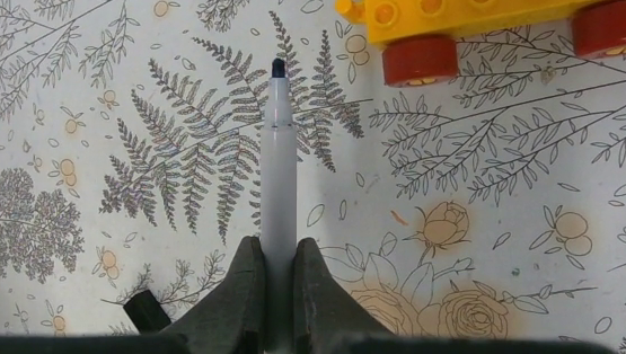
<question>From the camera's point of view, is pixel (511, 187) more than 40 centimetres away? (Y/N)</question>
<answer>N.</answer>
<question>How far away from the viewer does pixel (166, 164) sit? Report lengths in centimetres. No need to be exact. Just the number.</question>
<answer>25</answer>
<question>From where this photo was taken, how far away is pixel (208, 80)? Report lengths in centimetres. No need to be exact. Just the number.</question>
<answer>24</answer>
